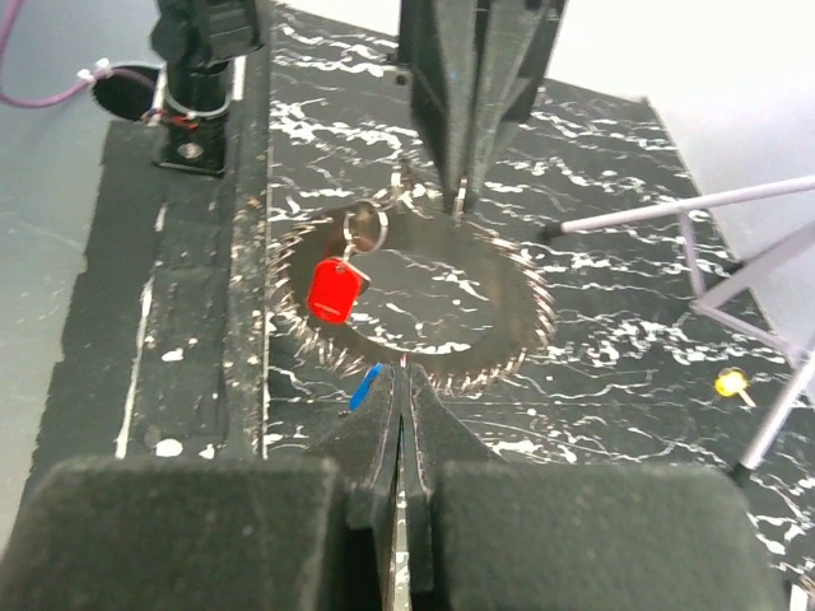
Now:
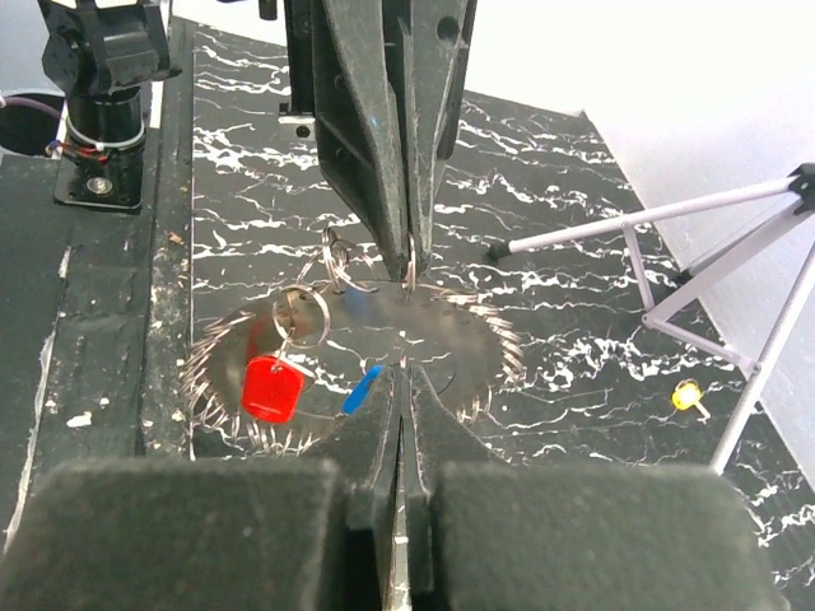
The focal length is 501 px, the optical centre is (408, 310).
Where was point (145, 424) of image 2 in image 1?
[225, 365]
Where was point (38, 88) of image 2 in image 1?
[139, 61]
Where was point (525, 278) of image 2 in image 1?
[576, 258]
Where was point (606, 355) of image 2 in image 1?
[652, 338]
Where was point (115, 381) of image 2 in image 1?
[201, 324]
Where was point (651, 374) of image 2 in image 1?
[696, 360]
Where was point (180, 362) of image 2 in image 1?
[255, 312]
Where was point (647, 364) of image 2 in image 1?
[693, 350]
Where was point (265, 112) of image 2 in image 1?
[336, 88]
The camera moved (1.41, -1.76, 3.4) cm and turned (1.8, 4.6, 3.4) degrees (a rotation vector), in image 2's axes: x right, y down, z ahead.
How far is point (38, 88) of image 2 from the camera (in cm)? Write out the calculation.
Match in image 1: (139, 61)
Lens distortion: small
Without the rotation = (139, 61) rotated by (-1.8, -4.6, -3.4) degrees = (75, 87)
Disparity in x = 75 − 38 = 37 px
Pixels from centre = 75 − 408 = -333 px
Depth = (focal length × move right − pixels from centre × move ahead) ÷ disparity = (501 × 1.41 − (-333) × 3.4) ÷ 37 = (706.41 − (-1132.2)) ÷ 37 = 1838.61 ÷ 37 = 49.7 cm
